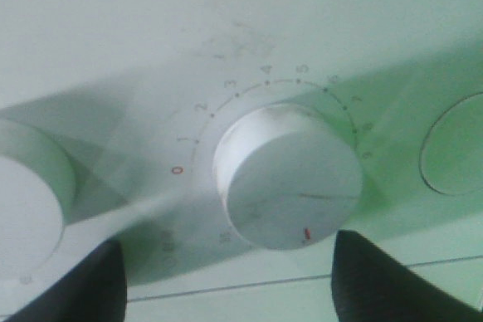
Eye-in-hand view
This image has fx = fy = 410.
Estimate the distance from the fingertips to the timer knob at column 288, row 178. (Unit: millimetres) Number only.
37
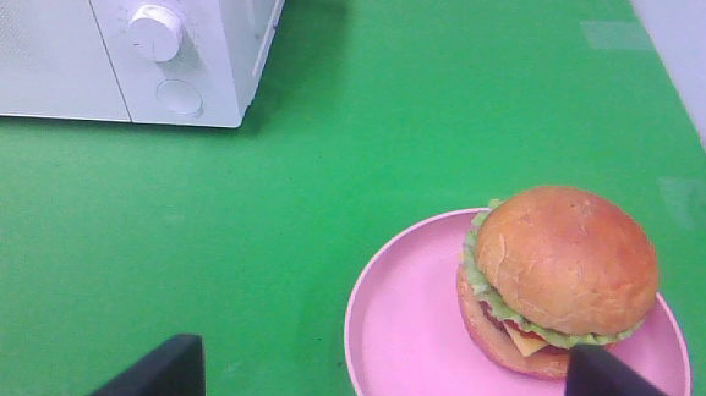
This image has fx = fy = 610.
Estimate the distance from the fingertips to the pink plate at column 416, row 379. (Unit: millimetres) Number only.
264
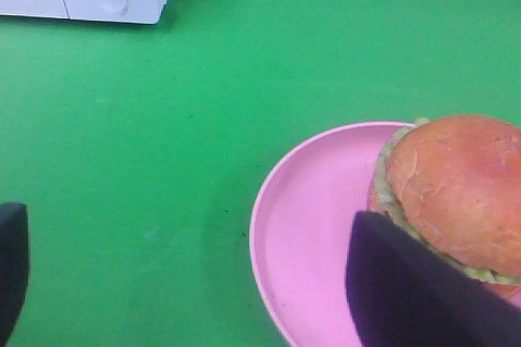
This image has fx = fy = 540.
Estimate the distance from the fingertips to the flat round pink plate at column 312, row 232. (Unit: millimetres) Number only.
279
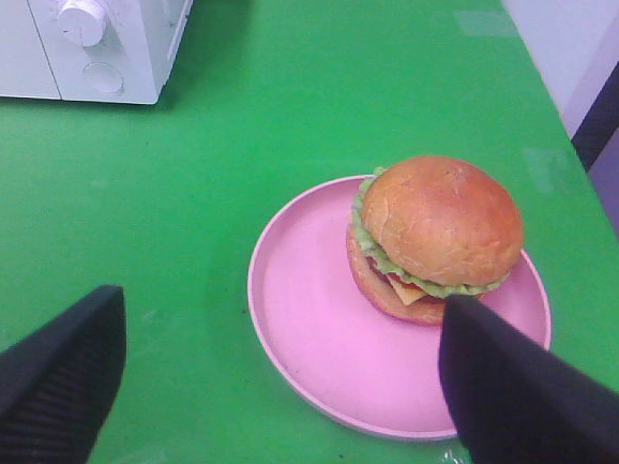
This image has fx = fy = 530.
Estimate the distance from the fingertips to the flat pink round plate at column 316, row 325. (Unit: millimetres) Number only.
265
